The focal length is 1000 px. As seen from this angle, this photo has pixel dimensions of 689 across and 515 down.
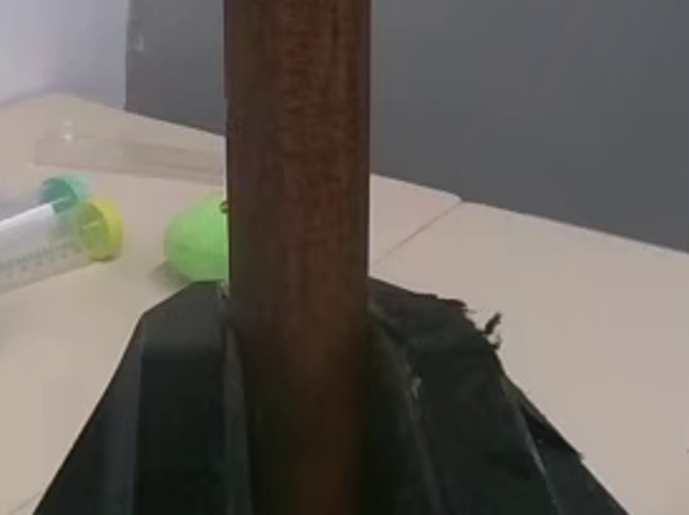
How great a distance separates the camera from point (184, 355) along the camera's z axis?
0.08 metres

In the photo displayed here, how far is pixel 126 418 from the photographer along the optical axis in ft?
0.23

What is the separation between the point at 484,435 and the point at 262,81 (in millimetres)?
30

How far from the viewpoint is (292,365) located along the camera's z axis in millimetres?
81

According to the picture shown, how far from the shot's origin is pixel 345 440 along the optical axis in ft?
0.27

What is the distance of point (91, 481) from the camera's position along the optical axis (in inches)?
2.59

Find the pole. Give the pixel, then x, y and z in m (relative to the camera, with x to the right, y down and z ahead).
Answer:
[292,121], at (-0.004, -0.010, 0.075)

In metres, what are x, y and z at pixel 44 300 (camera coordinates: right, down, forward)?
(-0.149, 0.021, 0.478)

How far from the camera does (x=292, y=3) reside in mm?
74

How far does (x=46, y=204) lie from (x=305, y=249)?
0.49 metres

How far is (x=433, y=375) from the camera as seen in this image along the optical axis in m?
0.08

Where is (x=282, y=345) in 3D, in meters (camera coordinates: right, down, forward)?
(-0.005, 0.007, 0.081)

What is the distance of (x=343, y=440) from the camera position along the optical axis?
0.08 metres
